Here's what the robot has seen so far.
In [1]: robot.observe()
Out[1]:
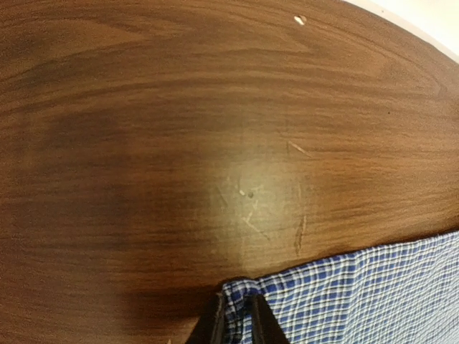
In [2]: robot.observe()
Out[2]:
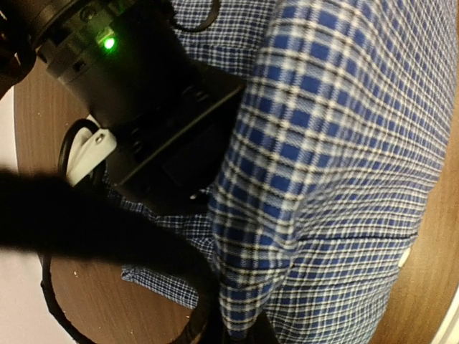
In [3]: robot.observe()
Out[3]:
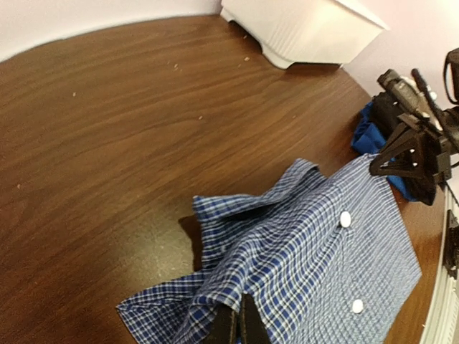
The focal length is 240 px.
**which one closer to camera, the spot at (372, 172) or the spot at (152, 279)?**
spot at (152, 279)

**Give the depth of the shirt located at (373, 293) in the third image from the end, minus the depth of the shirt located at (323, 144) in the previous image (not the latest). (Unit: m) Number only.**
0.054

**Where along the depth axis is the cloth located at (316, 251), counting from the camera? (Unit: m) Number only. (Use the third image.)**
0.177

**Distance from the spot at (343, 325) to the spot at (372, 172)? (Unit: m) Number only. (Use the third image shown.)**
0.194

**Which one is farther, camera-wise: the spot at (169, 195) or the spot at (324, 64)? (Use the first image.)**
spot at (324, 64)

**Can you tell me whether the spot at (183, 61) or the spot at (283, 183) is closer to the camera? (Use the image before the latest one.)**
spot at (283, 183)

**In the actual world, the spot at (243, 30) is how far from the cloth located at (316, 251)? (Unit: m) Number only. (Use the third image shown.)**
0.455

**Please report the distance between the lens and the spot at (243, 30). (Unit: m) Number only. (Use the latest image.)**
0.440

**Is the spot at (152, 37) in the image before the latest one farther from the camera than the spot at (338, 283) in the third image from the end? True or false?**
False.

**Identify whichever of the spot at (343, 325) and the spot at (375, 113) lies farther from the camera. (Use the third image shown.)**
spot at (375, 113)

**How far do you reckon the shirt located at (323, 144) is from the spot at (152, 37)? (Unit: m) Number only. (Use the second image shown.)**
0.073

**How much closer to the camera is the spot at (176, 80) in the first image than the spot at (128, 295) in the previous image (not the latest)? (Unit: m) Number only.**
0.195

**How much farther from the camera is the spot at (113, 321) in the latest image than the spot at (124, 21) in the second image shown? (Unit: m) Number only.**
0.080

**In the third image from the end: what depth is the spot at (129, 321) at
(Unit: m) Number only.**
0.086

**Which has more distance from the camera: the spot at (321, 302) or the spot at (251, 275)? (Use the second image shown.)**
spot at (321, 302)

